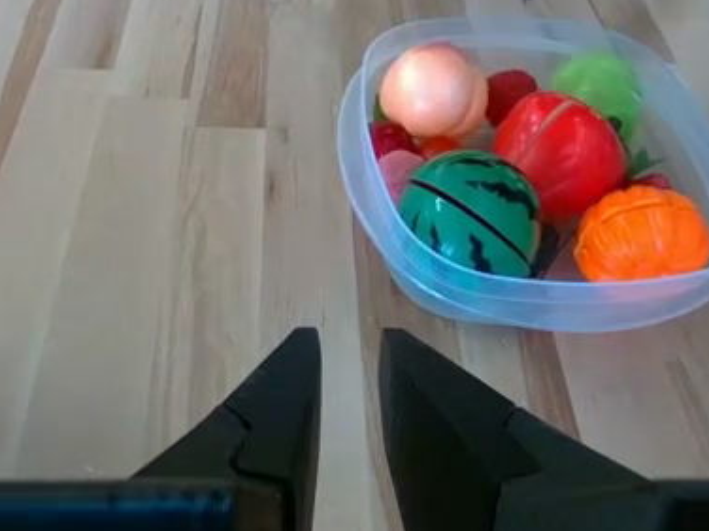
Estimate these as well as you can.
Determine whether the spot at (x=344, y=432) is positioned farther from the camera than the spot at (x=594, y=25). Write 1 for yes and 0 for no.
0
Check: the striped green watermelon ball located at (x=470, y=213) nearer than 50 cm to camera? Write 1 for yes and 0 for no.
1
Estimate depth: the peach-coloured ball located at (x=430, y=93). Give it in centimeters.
29.0
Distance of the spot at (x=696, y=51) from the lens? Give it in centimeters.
41.2
